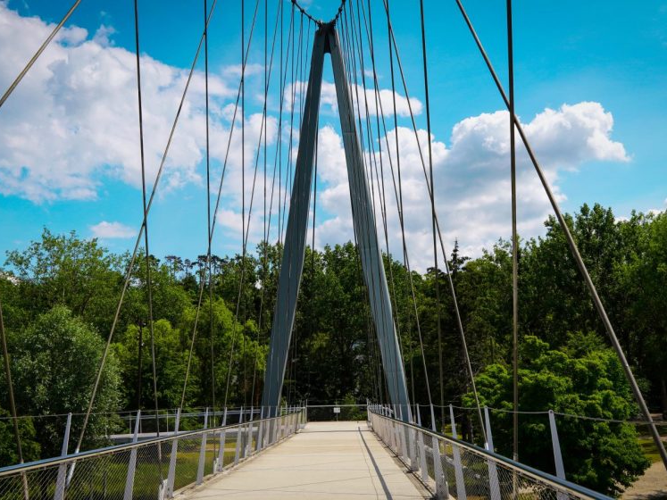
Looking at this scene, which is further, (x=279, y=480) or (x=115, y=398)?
(x=115, y=398)

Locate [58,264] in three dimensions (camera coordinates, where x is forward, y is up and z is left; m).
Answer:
(37.09, -0.85, 15.86)

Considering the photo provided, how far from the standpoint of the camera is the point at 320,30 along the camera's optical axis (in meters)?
20.3

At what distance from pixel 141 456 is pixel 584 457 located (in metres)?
16.6

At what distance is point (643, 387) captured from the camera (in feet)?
103

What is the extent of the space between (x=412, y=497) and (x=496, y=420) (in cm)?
1707

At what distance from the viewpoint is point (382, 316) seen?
17571 millimetres

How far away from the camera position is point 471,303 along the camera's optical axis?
42464mm

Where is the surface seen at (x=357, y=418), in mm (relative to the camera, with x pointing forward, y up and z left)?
(37259, -9720, -1391)

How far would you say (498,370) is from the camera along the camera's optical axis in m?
27.1

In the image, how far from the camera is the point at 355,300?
2064 inches

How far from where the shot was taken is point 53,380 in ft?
80.8

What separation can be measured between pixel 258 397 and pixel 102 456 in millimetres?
42121

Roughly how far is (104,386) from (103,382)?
0.20 metres

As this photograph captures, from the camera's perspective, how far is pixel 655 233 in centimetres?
3451

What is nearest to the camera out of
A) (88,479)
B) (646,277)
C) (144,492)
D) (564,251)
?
(88,479)

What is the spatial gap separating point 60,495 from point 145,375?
35081 millimetres

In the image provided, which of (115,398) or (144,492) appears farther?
(115,398)

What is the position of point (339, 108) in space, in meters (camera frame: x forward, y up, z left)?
(20.03, 4.39, -0.19)

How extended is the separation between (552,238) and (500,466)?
38180 millimetres

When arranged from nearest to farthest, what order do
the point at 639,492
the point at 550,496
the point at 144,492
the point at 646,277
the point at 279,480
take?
the point at 550,496
the point at 144,492
the point at 279,480
the point at 639,492
the point at 646,277

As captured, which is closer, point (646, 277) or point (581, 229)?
point (646, 277)

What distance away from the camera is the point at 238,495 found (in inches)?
254
